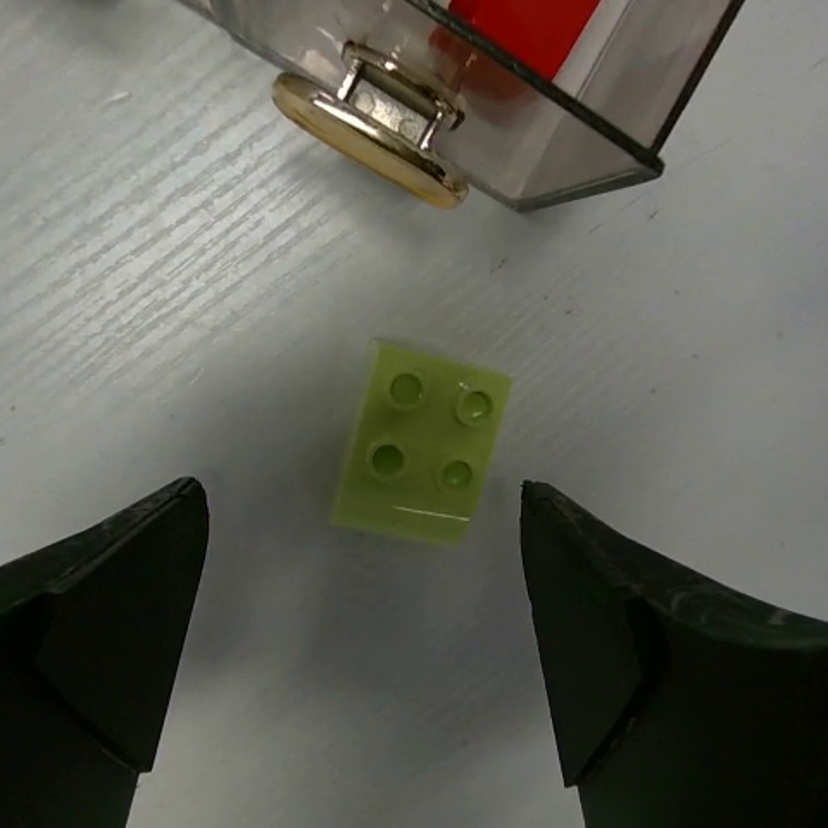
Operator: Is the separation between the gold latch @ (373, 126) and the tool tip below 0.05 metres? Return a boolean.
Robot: false
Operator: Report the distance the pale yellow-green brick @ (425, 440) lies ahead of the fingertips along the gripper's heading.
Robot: about 1 centimetre
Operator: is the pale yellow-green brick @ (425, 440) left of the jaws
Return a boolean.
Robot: false
